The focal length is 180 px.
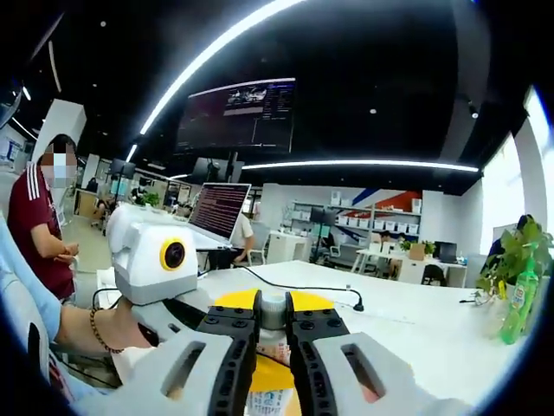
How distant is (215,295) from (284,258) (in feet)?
9.975

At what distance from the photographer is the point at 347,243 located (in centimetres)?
483.9

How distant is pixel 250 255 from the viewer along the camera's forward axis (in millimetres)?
2251

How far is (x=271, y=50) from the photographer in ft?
5.375

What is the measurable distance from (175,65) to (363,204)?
17.885 feet

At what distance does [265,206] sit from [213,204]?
5487 millimetres

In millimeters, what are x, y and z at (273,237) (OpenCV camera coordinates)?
(-36, 602, 3635)

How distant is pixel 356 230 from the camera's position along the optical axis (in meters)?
4.819

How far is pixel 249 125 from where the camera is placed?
67.6 centimetres

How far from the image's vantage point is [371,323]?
0.370 metres

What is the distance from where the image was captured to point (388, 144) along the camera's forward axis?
9.740 ft

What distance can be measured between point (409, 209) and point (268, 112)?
4.944 m

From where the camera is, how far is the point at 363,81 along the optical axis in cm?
177.1

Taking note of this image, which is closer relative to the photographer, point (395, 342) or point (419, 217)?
point (395, 342)

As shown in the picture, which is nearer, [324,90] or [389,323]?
[389,323]

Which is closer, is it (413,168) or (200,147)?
(200,147)

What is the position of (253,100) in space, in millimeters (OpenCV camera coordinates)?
(-91, -450, 673)
